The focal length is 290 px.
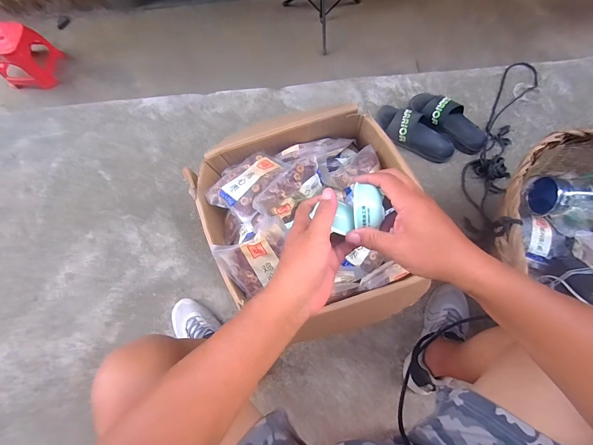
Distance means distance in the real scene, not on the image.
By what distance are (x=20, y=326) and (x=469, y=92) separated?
1.577 meters

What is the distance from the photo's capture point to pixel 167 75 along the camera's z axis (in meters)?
1.673

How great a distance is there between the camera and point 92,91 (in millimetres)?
1693

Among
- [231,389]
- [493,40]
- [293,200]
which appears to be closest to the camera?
[231,389]

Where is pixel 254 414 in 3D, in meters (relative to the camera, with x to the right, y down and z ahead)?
(-0.061, 0.280, 0.429)

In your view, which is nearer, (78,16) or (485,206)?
(485,206)

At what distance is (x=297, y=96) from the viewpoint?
1025 mm

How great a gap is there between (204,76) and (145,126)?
76.9 centimetres

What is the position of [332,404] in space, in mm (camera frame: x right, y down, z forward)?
(94, 473, 764)

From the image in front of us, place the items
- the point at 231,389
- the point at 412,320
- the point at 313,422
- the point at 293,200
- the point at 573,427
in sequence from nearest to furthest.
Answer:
1. the point at 231,389
2. the point at 573,427
3. the point at 293,200
4. the point at 313,422
5. the point at 412,320

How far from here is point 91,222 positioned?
93.3 centimetres

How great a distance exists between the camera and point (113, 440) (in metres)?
0.256

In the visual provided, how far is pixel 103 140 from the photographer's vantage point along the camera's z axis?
3.349 ft

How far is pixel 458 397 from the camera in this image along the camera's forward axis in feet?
1.477

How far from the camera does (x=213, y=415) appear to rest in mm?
275

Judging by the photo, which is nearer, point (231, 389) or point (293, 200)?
point (231, 389)

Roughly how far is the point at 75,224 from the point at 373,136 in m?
0.938

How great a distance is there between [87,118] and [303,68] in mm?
1002

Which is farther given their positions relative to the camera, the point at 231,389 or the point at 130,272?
the point at 130,272

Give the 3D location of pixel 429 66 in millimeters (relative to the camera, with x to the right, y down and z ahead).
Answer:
(733, -859, 1615)

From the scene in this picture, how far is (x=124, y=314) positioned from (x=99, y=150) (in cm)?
56.4

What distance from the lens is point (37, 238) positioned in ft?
3.007

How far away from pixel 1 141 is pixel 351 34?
162.4cm
